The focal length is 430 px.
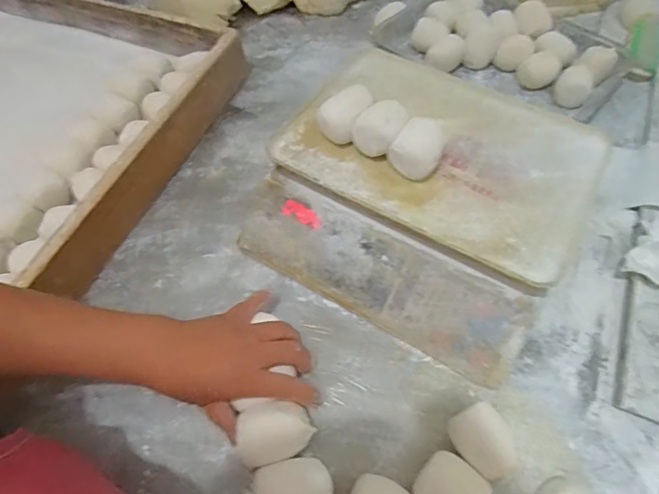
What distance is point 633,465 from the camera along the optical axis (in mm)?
402

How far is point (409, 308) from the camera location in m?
0.45

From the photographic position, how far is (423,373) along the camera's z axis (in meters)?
0.45

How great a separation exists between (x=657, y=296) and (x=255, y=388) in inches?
17.83

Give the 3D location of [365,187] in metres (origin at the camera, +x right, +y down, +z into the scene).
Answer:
(0.039, -0.064, 0.460)

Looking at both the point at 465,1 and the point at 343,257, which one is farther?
the point at 465,1

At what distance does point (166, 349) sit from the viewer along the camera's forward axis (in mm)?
378

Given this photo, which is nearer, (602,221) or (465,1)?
(602,221)

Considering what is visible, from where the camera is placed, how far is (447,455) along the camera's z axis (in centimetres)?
38.4

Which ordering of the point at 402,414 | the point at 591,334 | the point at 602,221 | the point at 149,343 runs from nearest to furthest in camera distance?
1. the point at 149,343
2. the point at 402,414
3. the point at 591,334
4. the point at 602,221

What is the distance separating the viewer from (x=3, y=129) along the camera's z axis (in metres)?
0.66

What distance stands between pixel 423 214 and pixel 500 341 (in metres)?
0.15

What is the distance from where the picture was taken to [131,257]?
0.53 metres

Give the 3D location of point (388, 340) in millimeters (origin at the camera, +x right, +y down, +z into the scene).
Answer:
(65, 102, 470)

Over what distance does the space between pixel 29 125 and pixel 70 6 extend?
230 millimetres

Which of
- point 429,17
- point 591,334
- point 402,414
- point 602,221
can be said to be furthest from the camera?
point 429,17

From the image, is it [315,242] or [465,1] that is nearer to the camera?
[315,242]

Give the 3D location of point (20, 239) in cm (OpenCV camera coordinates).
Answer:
(-35.0, -0.8, 50.7)

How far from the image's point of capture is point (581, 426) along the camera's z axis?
0.42 meters

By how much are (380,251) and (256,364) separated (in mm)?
168

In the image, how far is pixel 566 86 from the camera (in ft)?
2.09

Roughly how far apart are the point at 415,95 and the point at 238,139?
26.1 cm

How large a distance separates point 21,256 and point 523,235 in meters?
0.54
